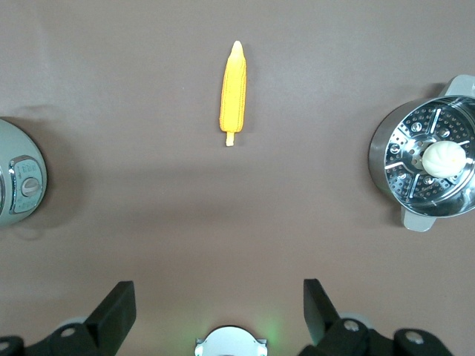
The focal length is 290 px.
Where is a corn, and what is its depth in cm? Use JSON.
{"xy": [233, 94], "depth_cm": 57.6}
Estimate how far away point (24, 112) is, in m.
0.643
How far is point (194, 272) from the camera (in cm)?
70.2
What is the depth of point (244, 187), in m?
0.655
